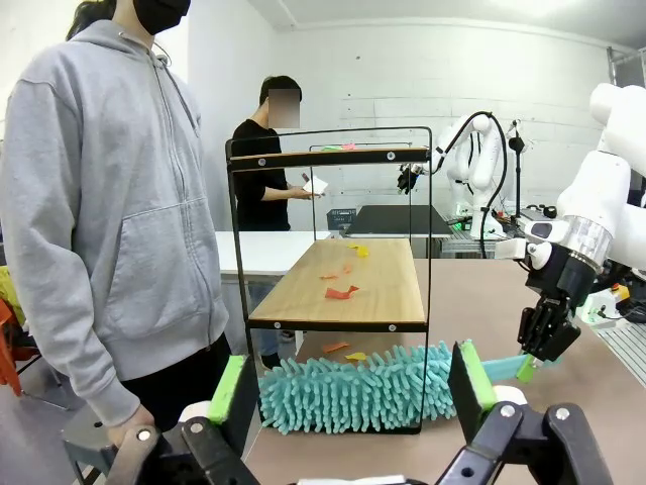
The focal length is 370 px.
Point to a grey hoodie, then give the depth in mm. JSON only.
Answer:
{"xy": [111, 222], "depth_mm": 444}

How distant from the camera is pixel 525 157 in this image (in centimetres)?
331.0

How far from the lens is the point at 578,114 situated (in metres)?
3.075

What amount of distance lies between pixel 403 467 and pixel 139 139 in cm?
55.0

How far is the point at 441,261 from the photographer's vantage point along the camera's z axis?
43.99 inches

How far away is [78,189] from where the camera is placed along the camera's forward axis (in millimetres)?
401

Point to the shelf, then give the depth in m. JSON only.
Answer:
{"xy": [389, 293], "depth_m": 0.456}

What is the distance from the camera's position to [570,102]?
3.057 m

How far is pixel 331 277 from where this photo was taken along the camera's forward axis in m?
0.531

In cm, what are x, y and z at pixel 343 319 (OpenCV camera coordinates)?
(2.2, 7.7, 38.9)

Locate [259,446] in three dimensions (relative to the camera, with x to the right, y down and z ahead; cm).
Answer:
(-7.9, 24.5, 40.4)

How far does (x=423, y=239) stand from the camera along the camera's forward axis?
6.711 ft

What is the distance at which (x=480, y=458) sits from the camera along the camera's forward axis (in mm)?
71

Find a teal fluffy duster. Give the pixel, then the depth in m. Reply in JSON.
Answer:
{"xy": [352, 392], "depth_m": 0.423}

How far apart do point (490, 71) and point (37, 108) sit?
151.26 inches

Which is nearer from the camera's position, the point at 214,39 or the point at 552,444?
the point at 552,444

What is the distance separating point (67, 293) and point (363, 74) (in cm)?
358.0

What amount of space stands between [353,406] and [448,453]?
13.1 centimetres

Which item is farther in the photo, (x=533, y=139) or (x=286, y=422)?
(x=533, y=139)

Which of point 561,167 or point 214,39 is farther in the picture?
point 561,167
